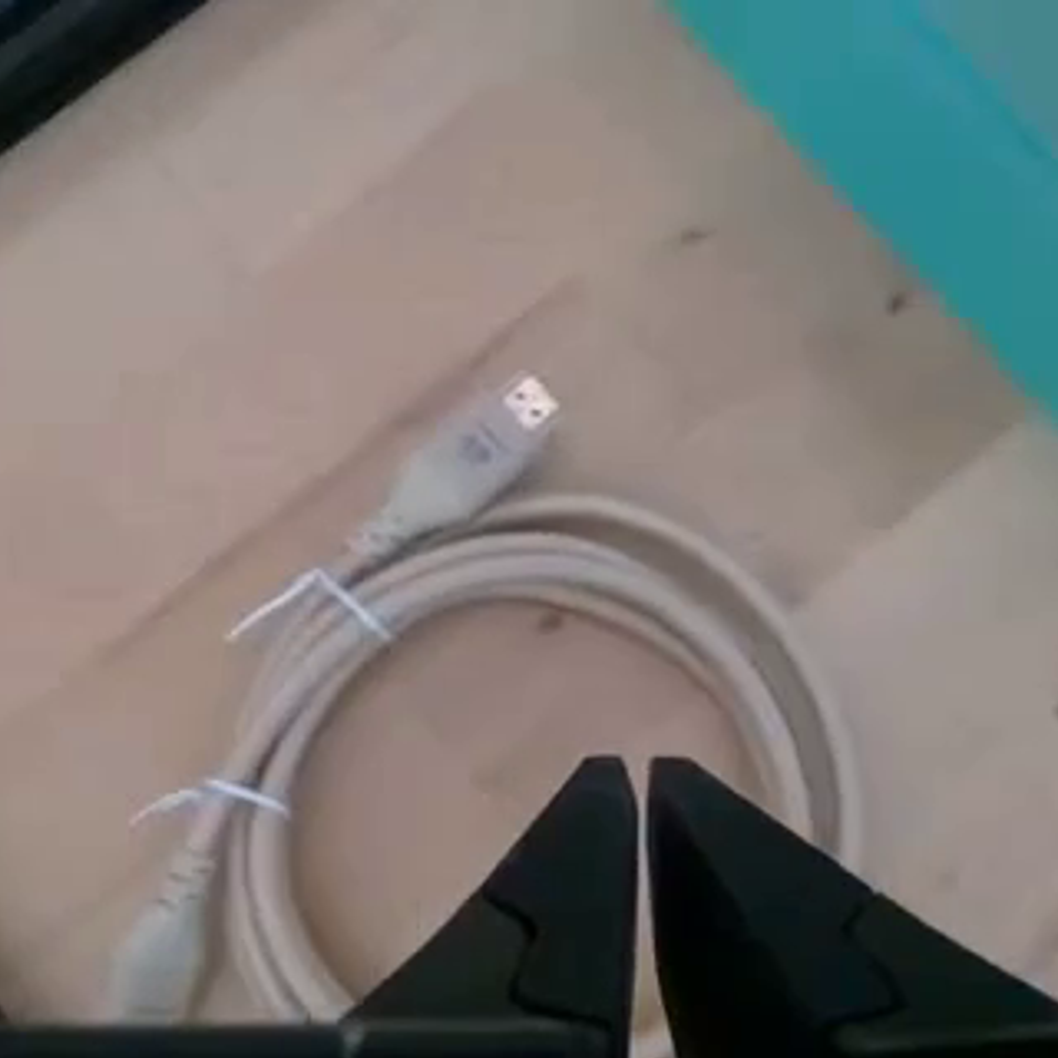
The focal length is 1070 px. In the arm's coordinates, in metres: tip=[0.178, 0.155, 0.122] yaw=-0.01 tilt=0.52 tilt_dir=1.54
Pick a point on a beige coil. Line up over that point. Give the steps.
Beige coil: at (524, 709)
Where the gripper would land: (573, 791)
Error right in the picture ≈ -0.011 m
Error up in the picture ≈ 0.019 m
Picture right, in the arm's axes = (cos(yaw), sin(yaw)) = (cos(-0.01), sin(-0.01)) = (1.000, -0.010)
Picture up, in the arm's axes = (-sin(yaw), cos(yaw)) = (0.010, 1.000)
Move = error right × picture right + error up × picture up = -0.011 × (1.000, -0.010) + 0.019 × (0.010, 1.000) = (-0.011, 0.019) m
Target = tip + move = (0.178, 0.155) + (-0.011, 0.019) = (0.167, 0.174) m
Length of the move = √((-0.011)² + 0.019²) = 0.022 m
Lined up before the move (within 0.02 m)? 0.022 ≥ 0.02, so no
